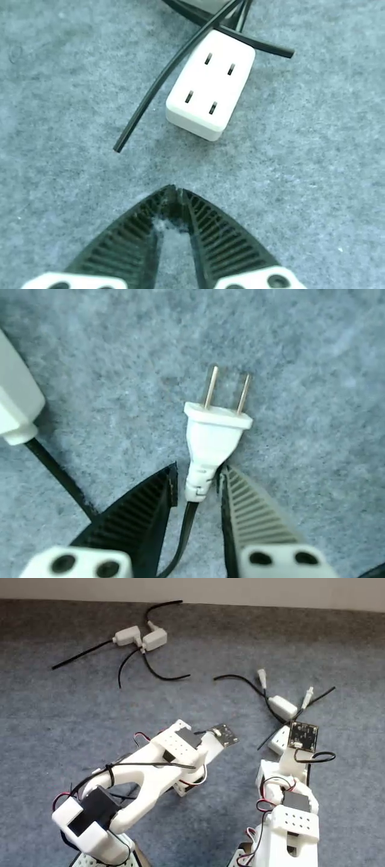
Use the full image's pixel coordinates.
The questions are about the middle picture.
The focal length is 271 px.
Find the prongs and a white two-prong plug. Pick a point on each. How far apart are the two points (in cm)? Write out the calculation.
Prongs: pixel (210, 384), depth ~ 10.0 cm
White two-prong plug: pixel (214, 430), depth ~ 10.1 cm
Gap in the image plane ~ 1.7 cm
Depth gap = 10.1 - 10.0 = 0.1 cm
Straight-line distance = sqrt(gap in the image plane**2 + depth gap**2) = sqrt(1.7**2 + 0.1**2) = 1.7 cm
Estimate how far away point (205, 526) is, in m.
0.14
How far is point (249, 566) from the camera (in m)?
0.07
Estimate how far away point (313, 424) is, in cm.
11.0
